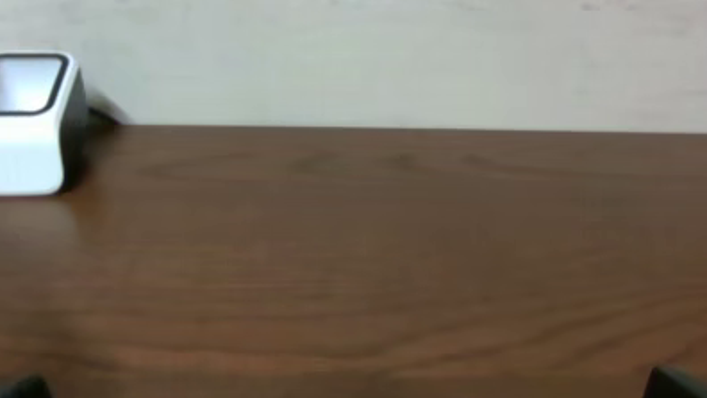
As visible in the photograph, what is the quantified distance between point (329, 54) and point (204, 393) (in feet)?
1.183

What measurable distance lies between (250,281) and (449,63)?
312 millimetres

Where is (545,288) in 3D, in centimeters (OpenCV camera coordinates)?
(12.7, 6.0, 38.7)

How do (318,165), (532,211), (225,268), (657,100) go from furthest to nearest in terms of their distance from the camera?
(657,100) → (318,165) → (532,211) → (225,268)

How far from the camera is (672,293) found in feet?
1.274

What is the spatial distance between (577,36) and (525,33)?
0.053m

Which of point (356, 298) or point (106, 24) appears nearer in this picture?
point (356, 298)

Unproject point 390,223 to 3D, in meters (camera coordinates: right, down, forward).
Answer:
(0.028, 0.019, 0.446)

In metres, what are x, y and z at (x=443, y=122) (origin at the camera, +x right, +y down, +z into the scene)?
(0.092, -0.079, 0.602)

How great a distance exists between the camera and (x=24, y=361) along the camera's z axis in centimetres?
31.0

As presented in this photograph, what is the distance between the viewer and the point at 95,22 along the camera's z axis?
53.8 cm

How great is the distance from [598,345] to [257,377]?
199 millimetres

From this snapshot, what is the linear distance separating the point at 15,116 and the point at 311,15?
0.267m

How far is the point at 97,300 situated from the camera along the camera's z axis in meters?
0.356

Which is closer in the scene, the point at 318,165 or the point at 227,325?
the point at 227,325

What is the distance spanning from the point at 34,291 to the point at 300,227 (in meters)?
0.184

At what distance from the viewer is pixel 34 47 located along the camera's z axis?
54.6 centimetres

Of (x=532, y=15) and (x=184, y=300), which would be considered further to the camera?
(x=532, y=15)

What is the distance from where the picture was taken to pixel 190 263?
1.288ft

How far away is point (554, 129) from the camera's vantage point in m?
0.617

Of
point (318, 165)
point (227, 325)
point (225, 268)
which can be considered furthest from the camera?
point (318, 165)

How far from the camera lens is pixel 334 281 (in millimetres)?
384

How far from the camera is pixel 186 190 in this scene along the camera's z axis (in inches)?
18.85
